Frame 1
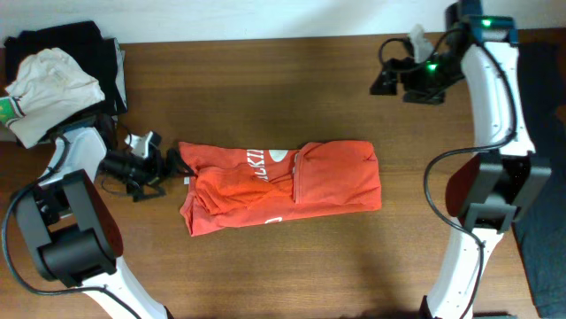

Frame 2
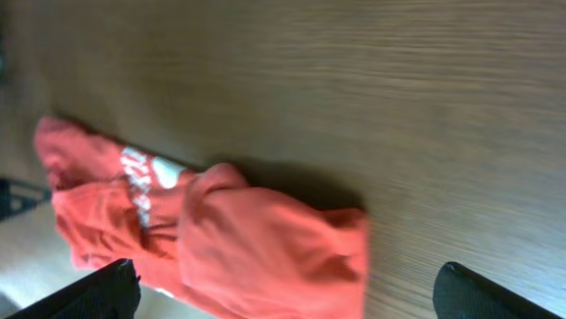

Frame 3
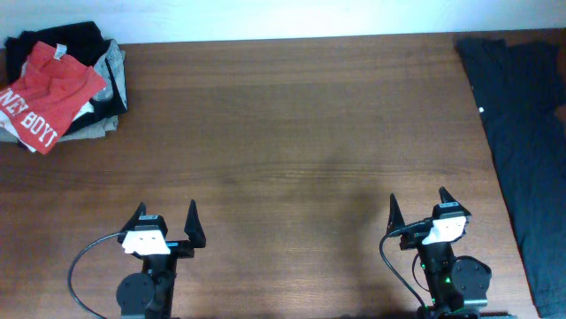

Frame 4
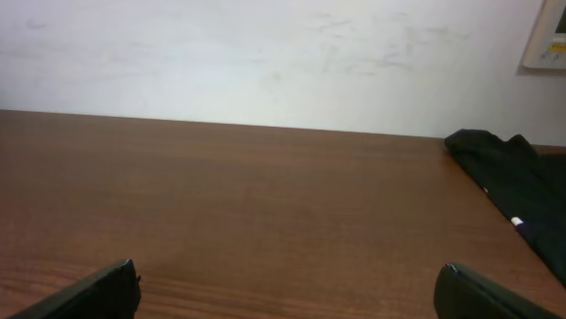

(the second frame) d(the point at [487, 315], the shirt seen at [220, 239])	27 centimeters
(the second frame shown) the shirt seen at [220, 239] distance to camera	31 centimeters
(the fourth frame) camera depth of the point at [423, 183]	46 centimeters
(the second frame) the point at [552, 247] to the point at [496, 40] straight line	14 centimeters
